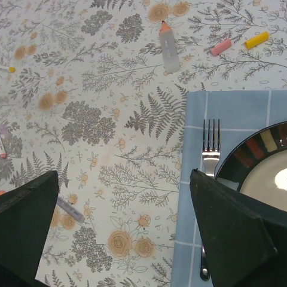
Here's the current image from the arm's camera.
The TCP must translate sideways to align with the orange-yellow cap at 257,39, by 7.6 in to the right.
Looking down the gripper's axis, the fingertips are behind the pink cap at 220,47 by 10.7 in.
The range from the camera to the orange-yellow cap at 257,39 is 13.4 in.
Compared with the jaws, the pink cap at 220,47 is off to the right.
